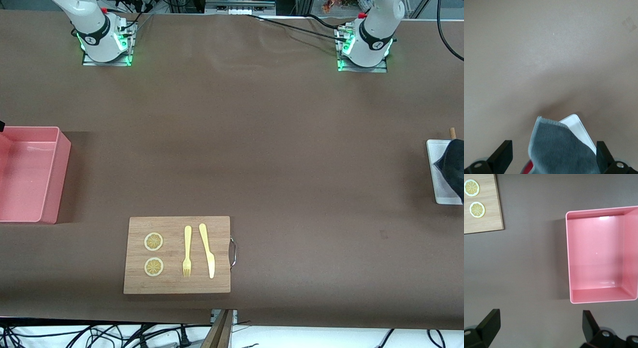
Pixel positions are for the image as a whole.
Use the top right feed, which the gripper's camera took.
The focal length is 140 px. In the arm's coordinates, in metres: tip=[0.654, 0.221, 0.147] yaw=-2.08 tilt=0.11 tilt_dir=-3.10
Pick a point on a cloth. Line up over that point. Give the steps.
Cloth: pixel (562, 151)
Where the gripper would land: (555, 127)
Gap right in the image ≈ 0.009 m
Gap up in the image ≈ -0.032 m
Image right, in the arm's axes = (cos(yaw), sin(yaw)) = (cos(-2.08), sin(-2.08)) = (-0.487, -0.873)
Image up, in the arm's axes = (-sin(yaw), cos(yaw)) = (0.873, -0.487)
Move = gap right * image right + gap up * image up = 0.009 * (-0.487, -0.873) + (-0.032) * (0.873, -0.487) = (-0.032, 0.008) m
Target = tip + move = (0.654, 0.221) + (-0.032, 0.008) = (0.622, 0.229) m
Length of the move = sqrt((-0.032)^2 + 0.008^2) = 0.033 m
Already lined up (within 0.02 m)? 0.033 >= 0.02, so no
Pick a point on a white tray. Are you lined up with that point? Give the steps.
White tray: pixel (578, 129)
Where the gripper would land: (555, 127)
Gap right in the image ≈ 0.050 m
Gap up in the image ≈ -0.057 m
Image right, in the arm's axes = (cos(yaw), sin(yaw)) = (cos(-2.08), sin(-2.08)) = (-0.487, -0.873)
Image up, in the arm's axes = (-sin(yaw), cos(yaw)) = (0.873, -0.487)
Move = gap right * image right + gap up * image up = 0.050 * (-0.487, -0.873) + (-0.057) * (0.873, -0.487) = (-0.074, -0.016) m
Target = tip + move = (0.654, 0.221) + (-0.074, -0.016) = (0.580, 0.205) m
Length of the move = sqrt((-0.074)^2 + (-0.016)^2) = 0.076 m
Lined up (within 0.02 m)? 0.076 >= 0.02, so no
